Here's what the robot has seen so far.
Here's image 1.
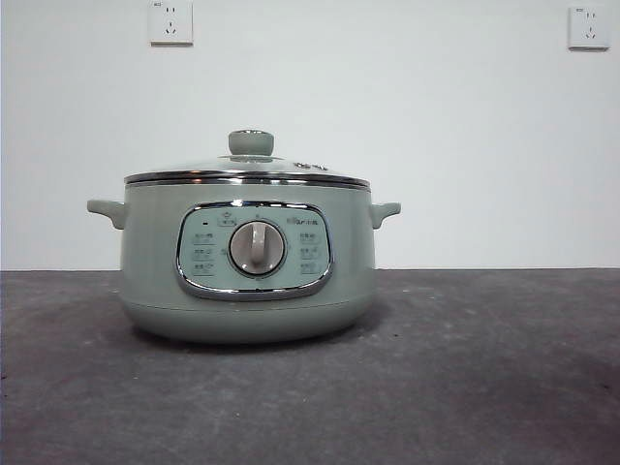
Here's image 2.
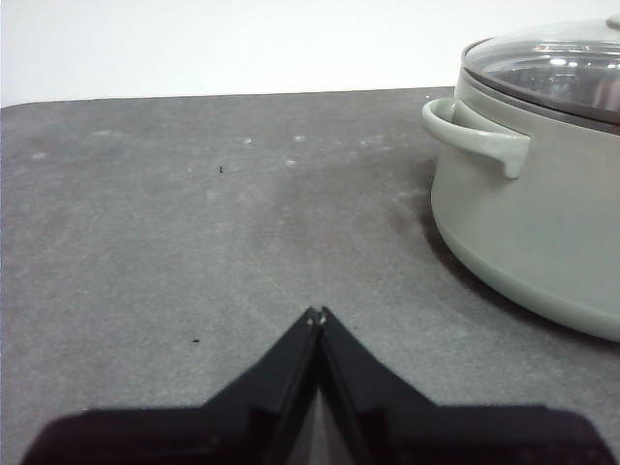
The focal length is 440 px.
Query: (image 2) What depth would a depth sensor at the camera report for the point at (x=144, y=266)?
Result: 34.4 centimetres
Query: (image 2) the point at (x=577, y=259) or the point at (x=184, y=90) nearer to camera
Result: the point at (x=577, y=259)
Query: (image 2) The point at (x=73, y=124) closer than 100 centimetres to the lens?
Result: yep
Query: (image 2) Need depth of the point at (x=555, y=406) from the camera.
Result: 24.1 centimetres
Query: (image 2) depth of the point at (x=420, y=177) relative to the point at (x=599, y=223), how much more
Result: 24.6 centimetres
